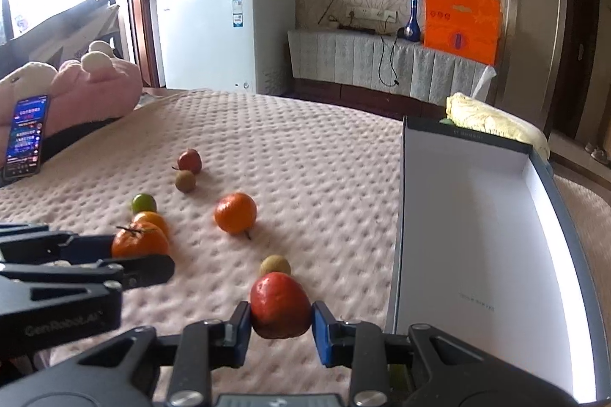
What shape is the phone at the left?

It is a rectangle, taller than it is wide.

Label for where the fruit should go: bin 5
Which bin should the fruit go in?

The fruit should go in bin 5.

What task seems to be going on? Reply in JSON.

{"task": "picking up fruit with a gripper"}

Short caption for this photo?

Robot grippers handling fruit on a quilted surface

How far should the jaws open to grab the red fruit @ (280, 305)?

about 2.6 centimeters

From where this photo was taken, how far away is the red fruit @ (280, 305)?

about 13.0 centimeters

